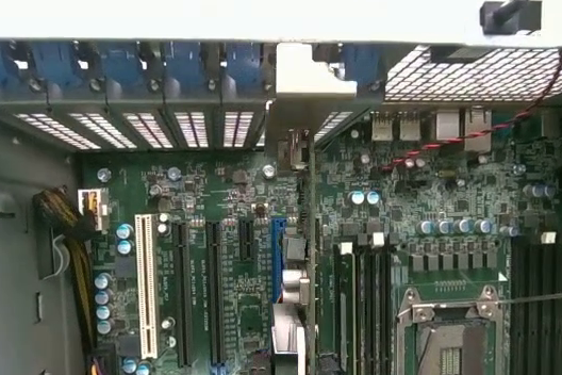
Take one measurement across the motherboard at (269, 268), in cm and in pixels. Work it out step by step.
True size ≈ 28.8 cm
Endpoints: (94, 264), (528, 275)
Apparent size = √((528 - 94)² + (275 - 264)²) = 434 px
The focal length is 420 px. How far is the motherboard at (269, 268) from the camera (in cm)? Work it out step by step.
Depth = focal length × true size / apparent size = 420 × 28.8 / 434 = 27.9 cm
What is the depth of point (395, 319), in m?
0.28
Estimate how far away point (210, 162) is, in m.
0.26
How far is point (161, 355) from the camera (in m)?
0.26
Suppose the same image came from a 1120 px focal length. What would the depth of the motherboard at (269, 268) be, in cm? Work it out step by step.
Depth = focal length × true size / apparent size = 1120 × 28.8 / 434 = 74.3 cm
